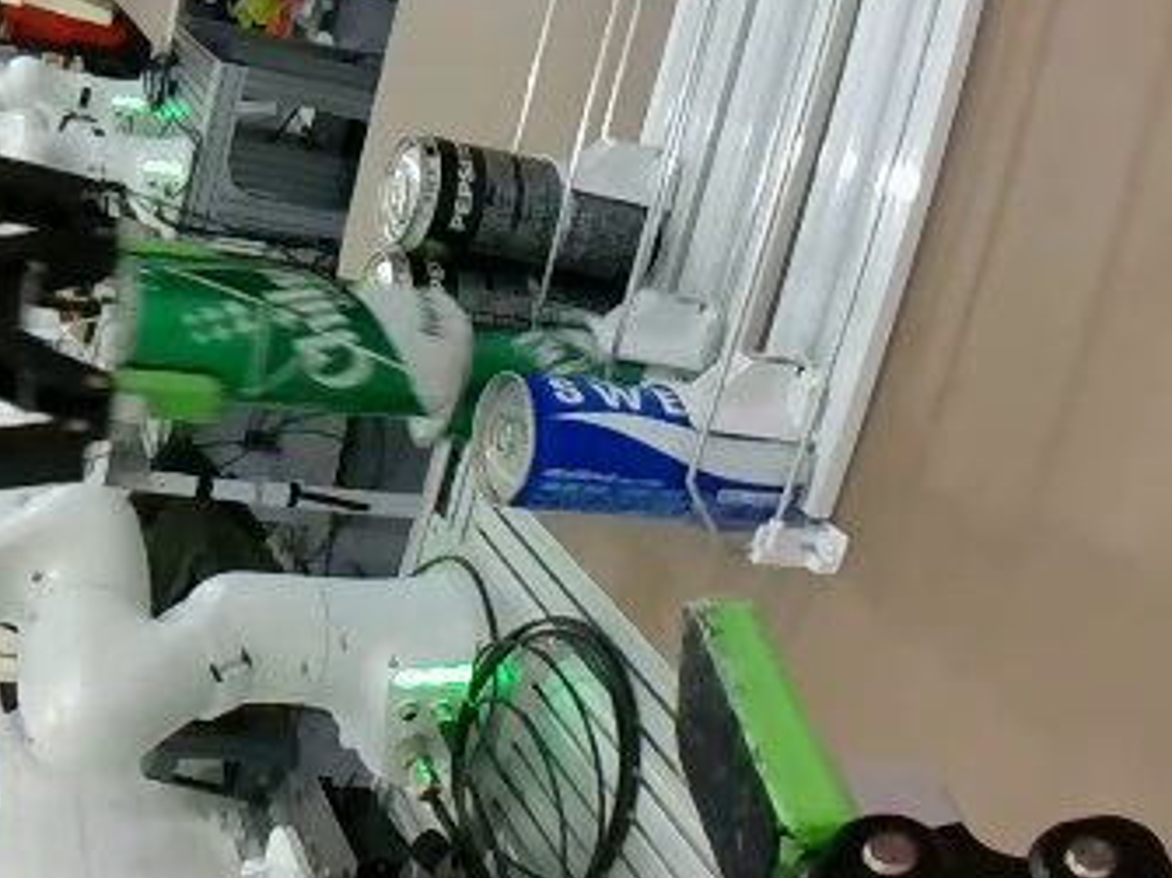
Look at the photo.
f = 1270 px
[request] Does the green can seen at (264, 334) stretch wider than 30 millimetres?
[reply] yes
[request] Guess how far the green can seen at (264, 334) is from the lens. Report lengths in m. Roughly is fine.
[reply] approximately 0.46 metres
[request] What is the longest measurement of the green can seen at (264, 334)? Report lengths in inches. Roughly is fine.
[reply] approximately 5 inches
